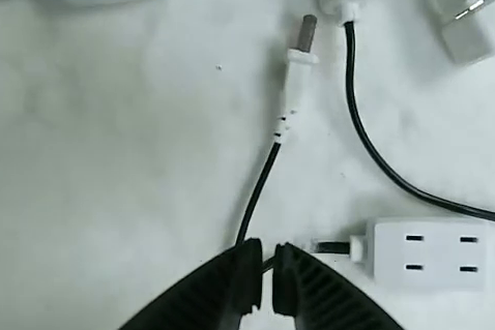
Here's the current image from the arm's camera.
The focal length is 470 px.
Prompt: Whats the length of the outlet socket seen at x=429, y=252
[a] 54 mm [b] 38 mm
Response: a

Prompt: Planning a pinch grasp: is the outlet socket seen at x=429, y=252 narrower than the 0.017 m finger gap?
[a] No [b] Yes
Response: a

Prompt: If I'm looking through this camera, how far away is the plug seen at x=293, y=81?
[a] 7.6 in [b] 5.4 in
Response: a

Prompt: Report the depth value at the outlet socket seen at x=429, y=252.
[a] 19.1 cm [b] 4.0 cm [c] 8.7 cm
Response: a

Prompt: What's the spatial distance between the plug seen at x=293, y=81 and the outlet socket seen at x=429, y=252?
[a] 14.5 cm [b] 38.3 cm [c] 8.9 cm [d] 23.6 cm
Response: c

